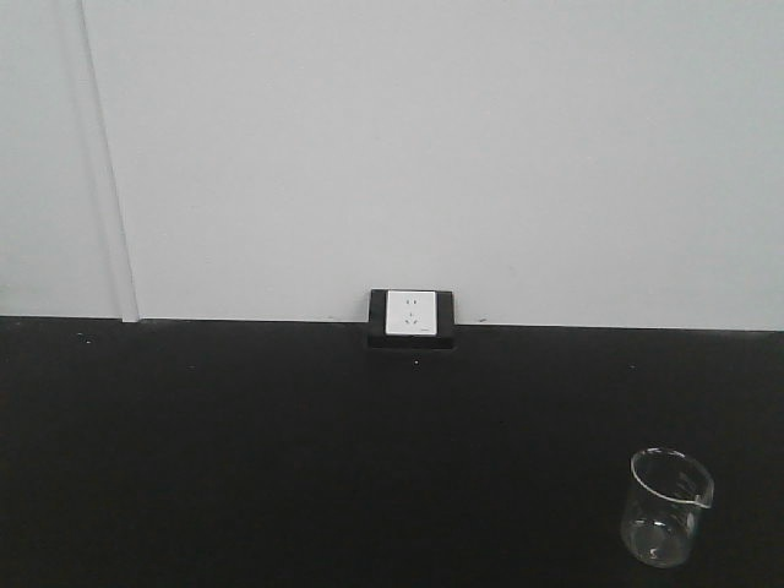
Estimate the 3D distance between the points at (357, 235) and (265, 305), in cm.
21.5
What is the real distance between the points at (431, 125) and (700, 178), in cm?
43.5
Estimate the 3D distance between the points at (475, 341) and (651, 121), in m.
0.444
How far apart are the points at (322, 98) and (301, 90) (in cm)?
3.4
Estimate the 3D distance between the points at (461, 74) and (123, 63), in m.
0.516
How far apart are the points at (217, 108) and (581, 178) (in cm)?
58.8
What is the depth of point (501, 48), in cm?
89.6
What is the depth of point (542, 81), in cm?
91.0
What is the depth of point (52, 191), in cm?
101.7
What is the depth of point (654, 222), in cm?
99.5
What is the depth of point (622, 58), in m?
0.893
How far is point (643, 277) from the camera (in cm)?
104.0
